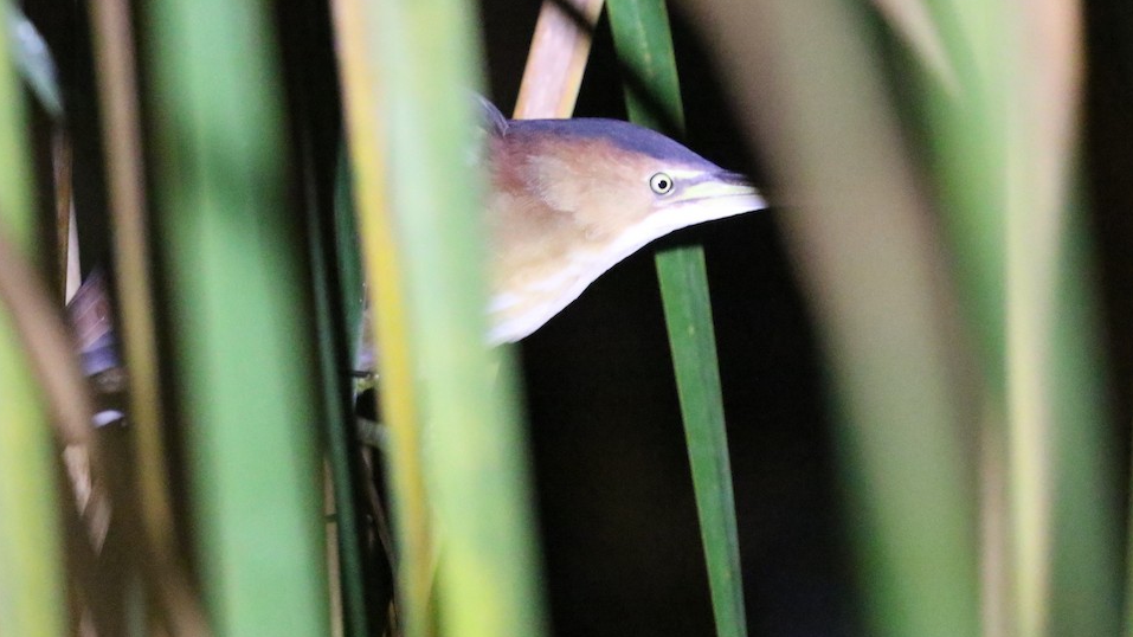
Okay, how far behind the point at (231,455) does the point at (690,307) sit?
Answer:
0.225 meters
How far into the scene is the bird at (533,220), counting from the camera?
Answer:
0.534 meters
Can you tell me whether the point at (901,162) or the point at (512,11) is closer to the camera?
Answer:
the point at (901,162)
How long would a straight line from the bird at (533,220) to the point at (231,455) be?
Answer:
0.286 meters
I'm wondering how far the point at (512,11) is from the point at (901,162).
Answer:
0.332 meters
